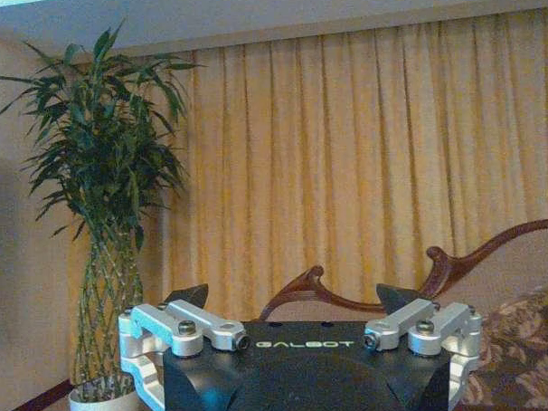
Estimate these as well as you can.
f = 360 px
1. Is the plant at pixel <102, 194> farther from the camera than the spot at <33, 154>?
no
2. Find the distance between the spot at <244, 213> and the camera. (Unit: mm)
The depth is 2366 millimeters.
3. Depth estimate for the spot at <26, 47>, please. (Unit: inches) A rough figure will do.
88 inches, roughly.
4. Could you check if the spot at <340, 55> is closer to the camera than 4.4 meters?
yes
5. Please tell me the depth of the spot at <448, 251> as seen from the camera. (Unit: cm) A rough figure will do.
It's roughly 212 centimeters from the lens.
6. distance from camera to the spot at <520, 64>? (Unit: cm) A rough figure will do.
Roughly 214 centimeters.
